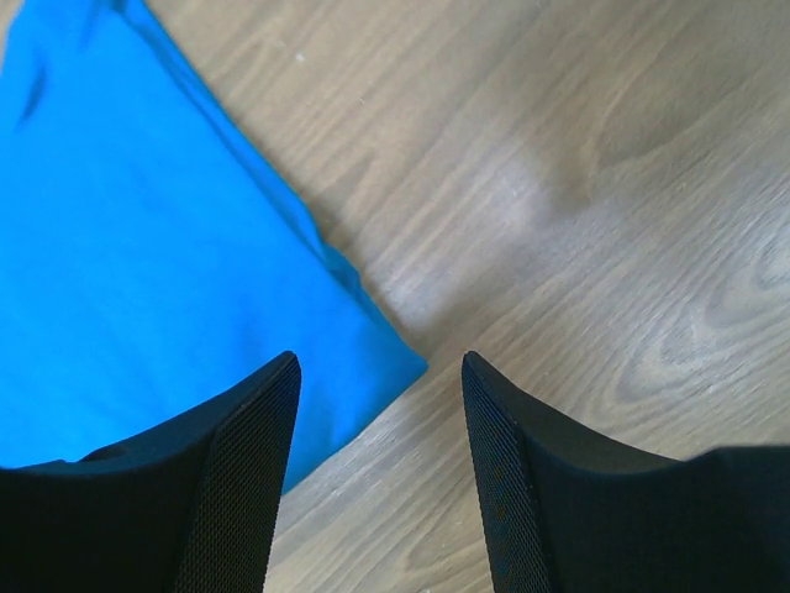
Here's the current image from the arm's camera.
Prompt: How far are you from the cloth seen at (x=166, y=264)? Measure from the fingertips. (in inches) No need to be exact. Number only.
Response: 4

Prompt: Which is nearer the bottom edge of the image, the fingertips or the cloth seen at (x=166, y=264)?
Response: the fingertips

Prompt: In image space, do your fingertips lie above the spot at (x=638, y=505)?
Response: yes

